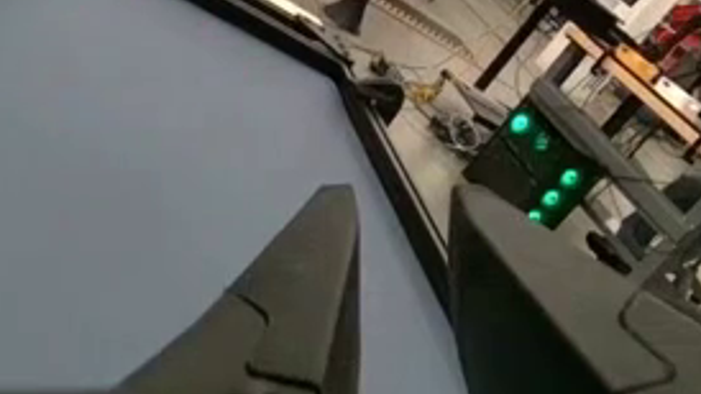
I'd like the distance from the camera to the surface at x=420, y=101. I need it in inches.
162.2
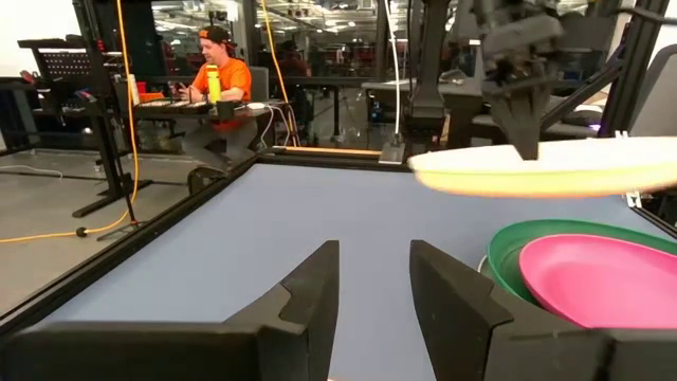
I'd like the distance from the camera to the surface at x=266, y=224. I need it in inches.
20.2
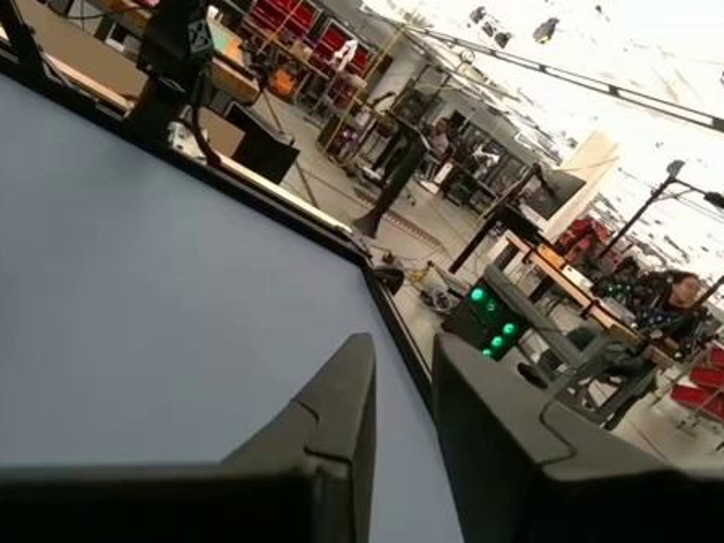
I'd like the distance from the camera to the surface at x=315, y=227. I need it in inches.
35.9
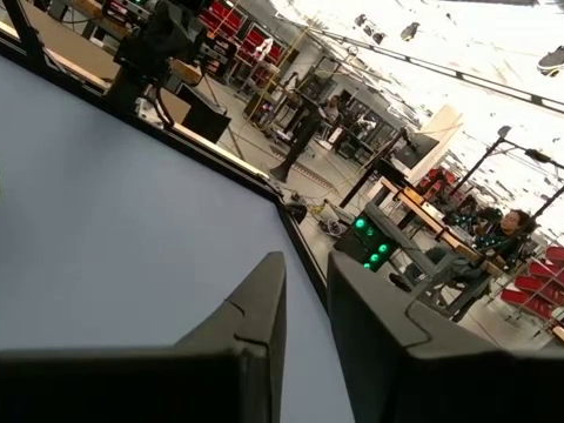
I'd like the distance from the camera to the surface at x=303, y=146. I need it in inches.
184.1
